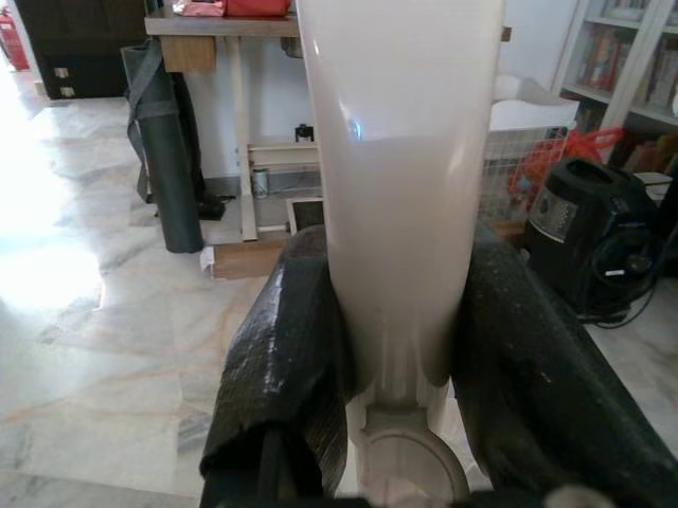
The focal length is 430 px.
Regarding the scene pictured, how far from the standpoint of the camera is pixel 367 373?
70 mm

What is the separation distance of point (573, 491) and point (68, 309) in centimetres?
138.2

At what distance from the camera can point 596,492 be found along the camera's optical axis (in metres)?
0.071

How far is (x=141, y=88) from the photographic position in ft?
3.804

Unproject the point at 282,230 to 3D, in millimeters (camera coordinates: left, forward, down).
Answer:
(196, 1468, -63)

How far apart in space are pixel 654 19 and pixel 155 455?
2015mm

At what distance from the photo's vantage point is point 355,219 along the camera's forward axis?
0.058 meters

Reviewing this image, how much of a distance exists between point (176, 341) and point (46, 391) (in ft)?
0.960

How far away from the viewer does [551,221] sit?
1.160m

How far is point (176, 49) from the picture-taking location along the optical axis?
3.459ft

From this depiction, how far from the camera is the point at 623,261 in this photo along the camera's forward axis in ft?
3.531

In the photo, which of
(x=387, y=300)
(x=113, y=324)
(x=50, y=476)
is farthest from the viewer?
(x=113, y=324)

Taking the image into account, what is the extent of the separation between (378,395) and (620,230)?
3.885ft

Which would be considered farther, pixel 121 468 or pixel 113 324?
pixel 113 324

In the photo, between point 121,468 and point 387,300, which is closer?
point 387,300

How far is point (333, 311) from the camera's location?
6.4cm

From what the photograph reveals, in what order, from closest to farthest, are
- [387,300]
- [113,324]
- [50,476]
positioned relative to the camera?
[387,300] < [50,476] < [113,324]

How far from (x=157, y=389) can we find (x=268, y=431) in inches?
41.10

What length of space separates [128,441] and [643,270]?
126.3cm

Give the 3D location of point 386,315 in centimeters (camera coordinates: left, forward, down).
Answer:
(-0.7, 6.4, 1.0)

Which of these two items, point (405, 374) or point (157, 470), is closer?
point (405, 374)

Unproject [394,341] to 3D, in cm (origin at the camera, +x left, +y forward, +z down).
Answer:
(-0.8, 6.6, 1.4)

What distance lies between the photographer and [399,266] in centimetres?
5.9
